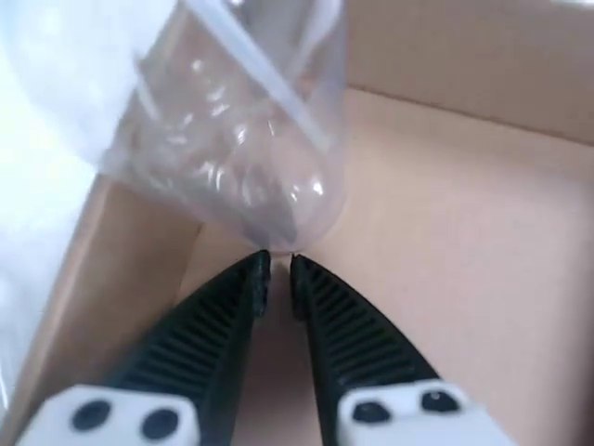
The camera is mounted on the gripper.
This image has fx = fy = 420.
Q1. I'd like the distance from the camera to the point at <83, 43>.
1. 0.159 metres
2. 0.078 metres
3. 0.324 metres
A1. 1.

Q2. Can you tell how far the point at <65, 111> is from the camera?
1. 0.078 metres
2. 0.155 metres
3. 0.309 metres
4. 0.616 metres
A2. 2.

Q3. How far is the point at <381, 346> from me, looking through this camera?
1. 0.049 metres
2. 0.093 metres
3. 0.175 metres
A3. 2.

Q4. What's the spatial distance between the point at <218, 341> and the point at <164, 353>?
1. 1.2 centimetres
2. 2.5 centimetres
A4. 1.

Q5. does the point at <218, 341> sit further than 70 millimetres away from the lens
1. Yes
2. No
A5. 1.

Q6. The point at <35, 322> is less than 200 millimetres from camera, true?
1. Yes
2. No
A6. 1.

